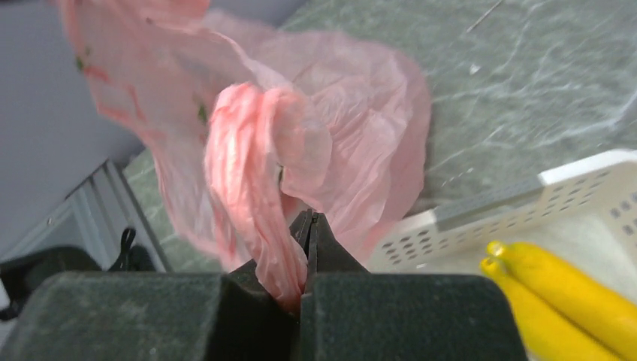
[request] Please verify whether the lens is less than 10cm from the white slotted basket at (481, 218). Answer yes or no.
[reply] No
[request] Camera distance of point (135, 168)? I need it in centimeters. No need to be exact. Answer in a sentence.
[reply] Relative to the camera, point (135, 168) sits at a depth of 52cm.
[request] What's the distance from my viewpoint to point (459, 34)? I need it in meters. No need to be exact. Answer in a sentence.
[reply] The distance from the camera to point (459, 34) is 0.42m.
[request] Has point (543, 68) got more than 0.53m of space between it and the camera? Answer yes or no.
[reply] No
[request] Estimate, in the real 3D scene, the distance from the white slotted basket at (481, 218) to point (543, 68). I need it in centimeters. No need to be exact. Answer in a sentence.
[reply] The distance separating the white slotted basket at (481, 218) and point (543, 68) is roughly 22cm.
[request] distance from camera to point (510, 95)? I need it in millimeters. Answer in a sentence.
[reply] In camera coordinates, point (510, 95) has a depth of 359mm.
